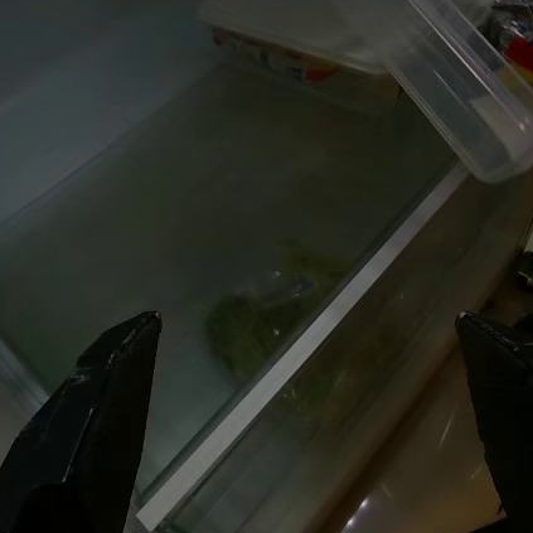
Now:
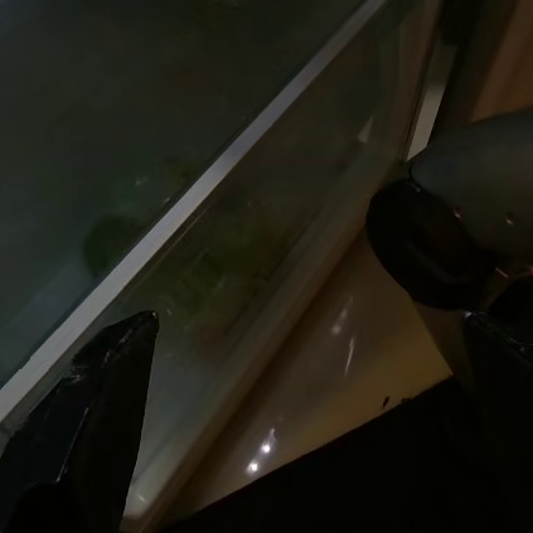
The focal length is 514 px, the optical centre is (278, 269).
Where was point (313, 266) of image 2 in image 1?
[428, 356]
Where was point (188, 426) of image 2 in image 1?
[300, 514]
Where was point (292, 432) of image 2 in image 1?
[401, 528]
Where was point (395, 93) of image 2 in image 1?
[520, 188]
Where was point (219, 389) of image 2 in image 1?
[332, 479]
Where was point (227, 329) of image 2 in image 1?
[343, 419]
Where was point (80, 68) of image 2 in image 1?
[226, 174]
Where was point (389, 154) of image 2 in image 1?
[510, 243]
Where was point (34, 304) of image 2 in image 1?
[182, 401]
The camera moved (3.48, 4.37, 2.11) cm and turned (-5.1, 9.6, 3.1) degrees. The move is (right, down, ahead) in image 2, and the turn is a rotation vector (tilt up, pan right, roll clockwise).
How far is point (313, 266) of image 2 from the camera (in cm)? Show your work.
In image 1: (428, 356)
Lens distortion: small
Corrected for the turn = (428, 356) rotated by (5.1, -9.6, -3.1) degrees = (340, 302)
Parallax in y = 302 - 266 = 36 px
Pixels from centre = 302 - 269 = 33 px
Depth = (focal length · move down - pixels from centre · move ahead) / parallax = (514 · 4.37 - 33 · 2.11) / 36 = (2246.18 - 69.63) / 36 = 2176.55 / 36 = 60.5 cm
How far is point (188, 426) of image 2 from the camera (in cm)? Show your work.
In image 1: (300, 514)
Lens distortion: small
Corrected for the turn = (300, 514) rotated by (5.1, -9.6, -3.1) degrees = (226, 462)
Parallax in x = 226 - 188 = 38 px
Pixels from centre = 226 - 278 = -52 px
Depth = (focal length · move right - pixels from centre · move ahead) / parallax = (514 · 3.48 - (-52) · 2.11) / 38 = (1788.72 - (-109.72)) / 38 = 1898.44 / 38 = 50.0 cm
